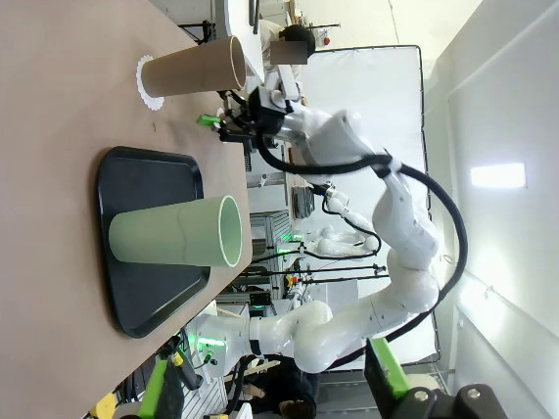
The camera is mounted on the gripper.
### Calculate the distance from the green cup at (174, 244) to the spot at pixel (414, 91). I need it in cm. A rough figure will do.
348 cm

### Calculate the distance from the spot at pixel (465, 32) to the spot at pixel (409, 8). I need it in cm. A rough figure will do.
87 cm

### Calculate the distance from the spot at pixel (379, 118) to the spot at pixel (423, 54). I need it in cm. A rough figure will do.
115 cm

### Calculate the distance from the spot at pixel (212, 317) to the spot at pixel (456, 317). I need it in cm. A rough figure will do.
369 cm

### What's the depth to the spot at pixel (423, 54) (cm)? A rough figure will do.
361 cm

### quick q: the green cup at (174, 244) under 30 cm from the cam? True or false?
false

